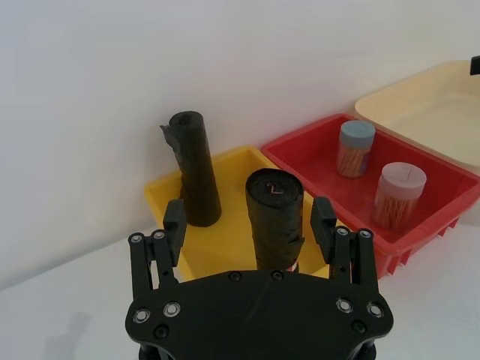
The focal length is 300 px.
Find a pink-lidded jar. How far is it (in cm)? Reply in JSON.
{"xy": [402, 180], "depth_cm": 35.0}
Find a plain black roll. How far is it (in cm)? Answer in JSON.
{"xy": [185, 135], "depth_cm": 34.0}
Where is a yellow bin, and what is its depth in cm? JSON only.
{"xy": [219, 247], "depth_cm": 40.3}
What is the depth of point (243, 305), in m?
0.107
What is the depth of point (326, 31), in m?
0.431
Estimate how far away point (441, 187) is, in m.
0.389
